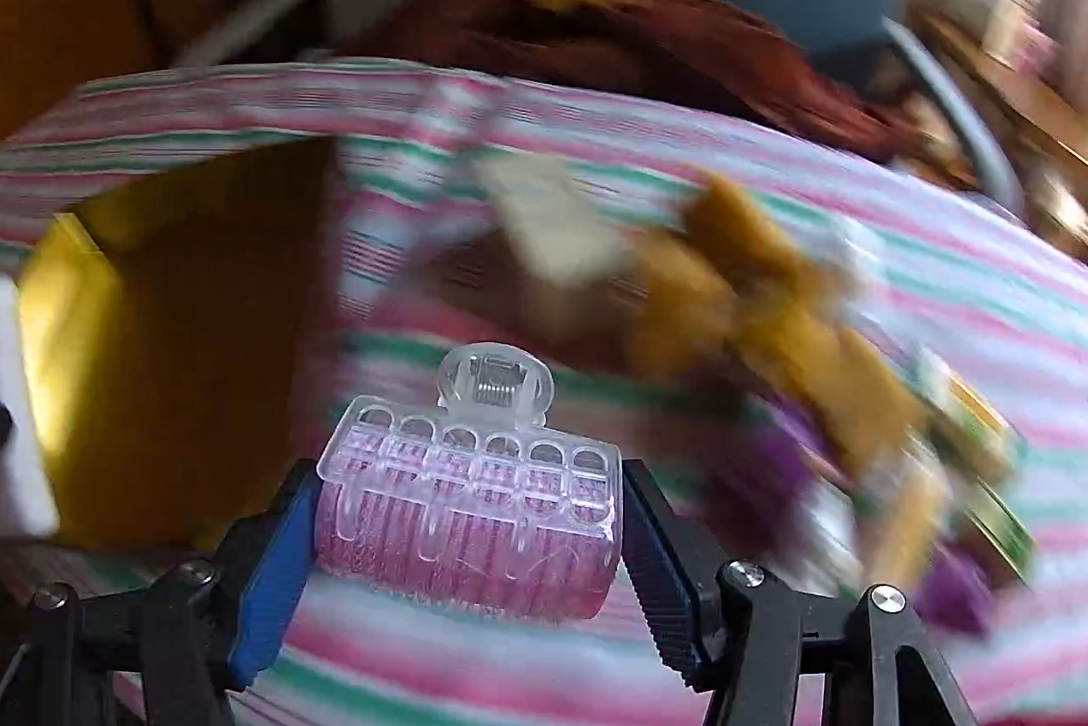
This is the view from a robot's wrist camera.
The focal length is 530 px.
How much distance lies between the pale carton at x=555, y=235 and the pink hair roller at x=470, y=513, point to point? (Unit: centimeters) -> 19.3 cm.
How broad is the pink hair roller at x=470, y=513? (Unit: centimeters) -> 6.5 cm.
